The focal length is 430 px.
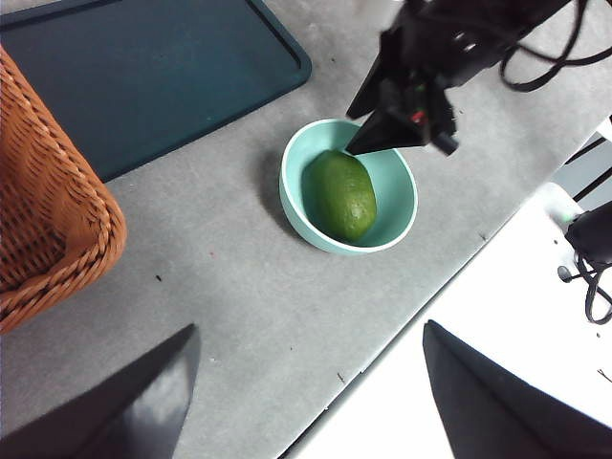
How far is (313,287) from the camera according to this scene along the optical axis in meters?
0.362

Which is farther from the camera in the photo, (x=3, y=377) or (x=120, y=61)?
(x=120, y=61)

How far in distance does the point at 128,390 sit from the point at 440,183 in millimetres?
421

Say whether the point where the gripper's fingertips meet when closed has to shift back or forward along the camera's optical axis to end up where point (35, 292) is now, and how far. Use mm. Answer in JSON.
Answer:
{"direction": "forward", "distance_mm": 104}

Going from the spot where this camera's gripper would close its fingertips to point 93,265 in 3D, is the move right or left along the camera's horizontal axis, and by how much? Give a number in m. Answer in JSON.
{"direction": "left", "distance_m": 0.125}

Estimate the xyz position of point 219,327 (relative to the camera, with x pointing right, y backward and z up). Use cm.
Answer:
(-6.9, -32.1, -7.2)

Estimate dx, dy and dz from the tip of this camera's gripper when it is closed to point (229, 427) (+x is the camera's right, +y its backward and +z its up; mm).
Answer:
(-58, -175, -106)

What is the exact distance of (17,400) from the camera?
262 millimetres

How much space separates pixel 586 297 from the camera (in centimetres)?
46.6

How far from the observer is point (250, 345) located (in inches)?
12.77

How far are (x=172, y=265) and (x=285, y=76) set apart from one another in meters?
0.229

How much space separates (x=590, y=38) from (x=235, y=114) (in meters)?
0.644

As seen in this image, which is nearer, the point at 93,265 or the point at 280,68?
the point at 93,265

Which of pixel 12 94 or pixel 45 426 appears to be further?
pixel 12 94

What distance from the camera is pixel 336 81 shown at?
46.7cm

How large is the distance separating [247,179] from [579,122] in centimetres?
48.7

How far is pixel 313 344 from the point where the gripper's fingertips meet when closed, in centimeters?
22.6

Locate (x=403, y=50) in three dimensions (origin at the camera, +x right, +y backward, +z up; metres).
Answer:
(0.067, -0.327, 0.135)

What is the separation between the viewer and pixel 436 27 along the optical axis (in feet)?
0.966

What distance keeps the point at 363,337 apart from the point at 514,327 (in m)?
0.162

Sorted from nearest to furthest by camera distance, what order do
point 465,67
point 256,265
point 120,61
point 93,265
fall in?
1. point 93,265
2. point 465,67
3. point 256,265
4. point 120,61

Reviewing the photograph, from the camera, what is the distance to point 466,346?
10.4cm

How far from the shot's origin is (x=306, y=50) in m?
0.469

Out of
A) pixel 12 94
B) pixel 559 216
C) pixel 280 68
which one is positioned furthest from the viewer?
pixel 559 216

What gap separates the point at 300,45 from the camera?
46.8cm

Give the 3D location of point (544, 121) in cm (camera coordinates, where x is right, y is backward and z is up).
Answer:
(30.2, -56.9, 14.1)
